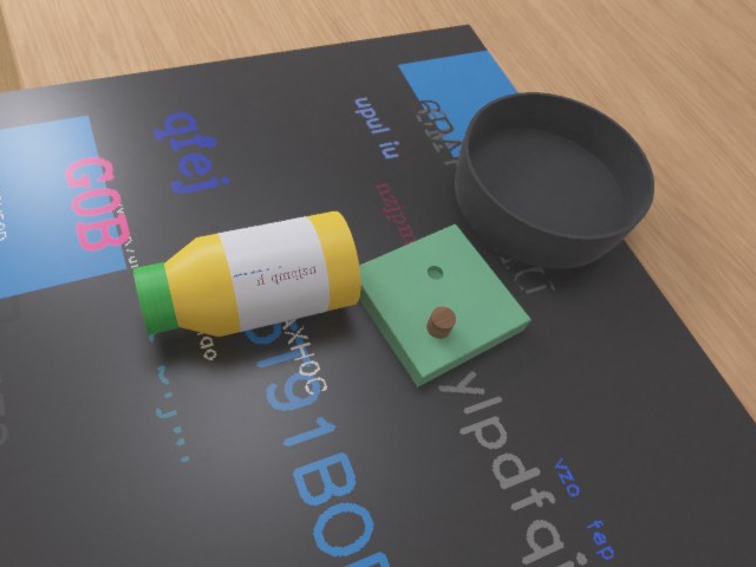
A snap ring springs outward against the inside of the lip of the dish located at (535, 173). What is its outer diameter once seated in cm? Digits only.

10.3

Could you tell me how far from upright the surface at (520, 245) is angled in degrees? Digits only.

6

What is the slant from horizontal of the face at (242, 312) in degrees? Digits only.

69

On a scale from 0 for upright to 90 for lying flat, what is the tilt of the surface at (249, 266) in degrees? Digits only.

71

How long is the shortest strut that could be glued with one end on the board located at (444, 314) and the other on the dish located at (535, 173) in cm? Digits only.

1.3

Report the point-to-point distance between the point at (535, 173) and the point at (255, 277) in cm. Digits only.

19.2

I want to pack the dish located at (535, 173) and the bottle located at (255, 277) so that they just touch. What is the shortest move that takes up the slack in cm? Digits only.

8.0

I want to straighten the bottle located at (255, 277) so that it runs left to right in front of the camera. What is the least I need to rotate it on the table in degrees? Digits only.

20

